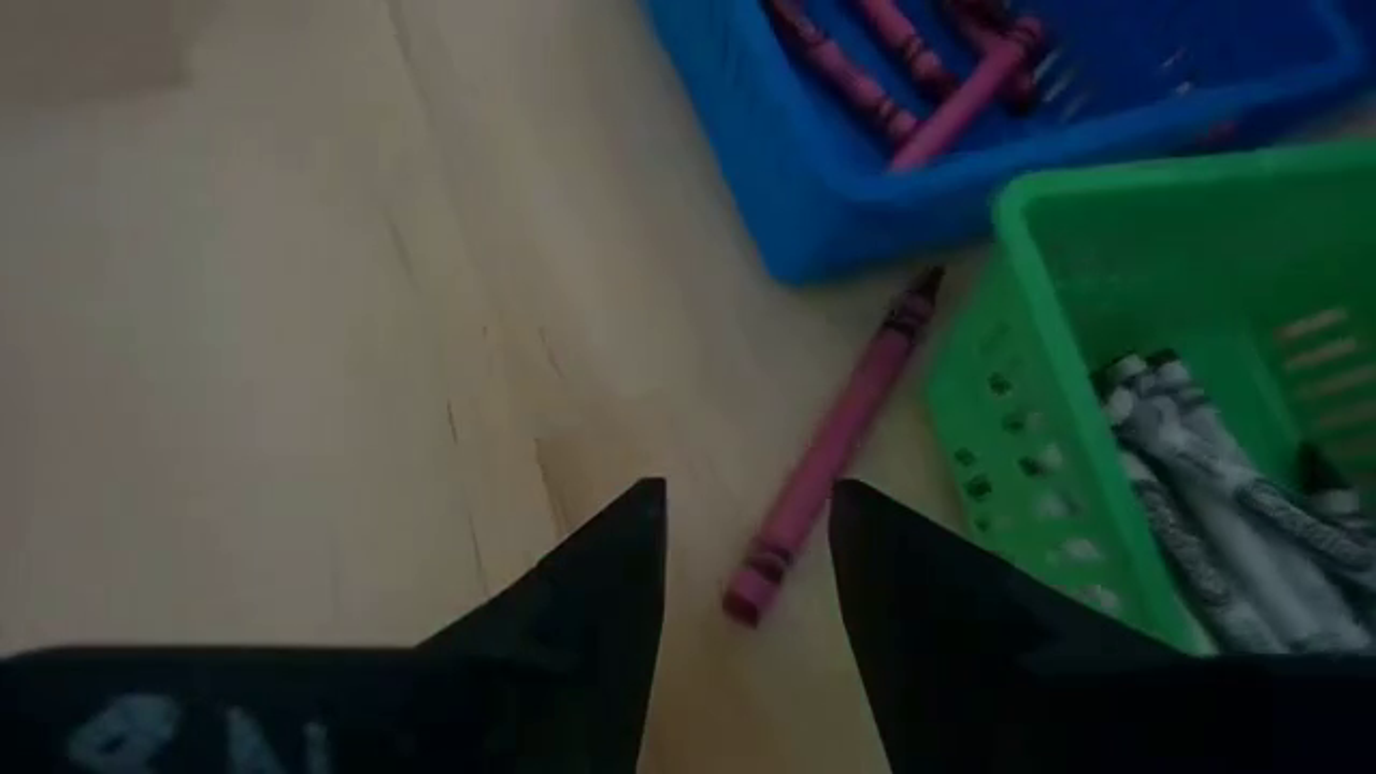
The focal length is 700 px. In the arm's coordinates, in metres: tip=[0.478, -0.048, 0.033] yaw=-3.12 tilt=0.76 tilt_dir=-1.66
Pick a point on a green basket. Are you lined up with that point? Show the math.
Green basket: pixel (1138, 368)
Going straight down, the gripper lands at: (730, 549)
Offset right in the picture: about 0.091 m
Offset up in the picture: about 0.039 m
Picture right, in the arm's axes = (cos(yaw), sin(yaw)) = (cos(-3.12), sin(-3.12)) = (-1.000, -0.022)
Picture up, in the arm's axes = (-sin(yaw), cos(yaw)) = (0.022, -1.000)
Move = offset right * picture right + offset up * picture up = 0.091 * (-1.000, -0.022) + 0.039 * (0.022, -1.000) = (-0.090, -0.041) m
Target = tip + move = (0.478, -0.048) + (-0.090, -0.041) = (0.388, -0.089) m
Length of the move = sqrt((-0.090)^2 + (-0.041)^2) = 0.099 m
Lined up (within 0.02 m)? 0.099 >= 0.02, so no
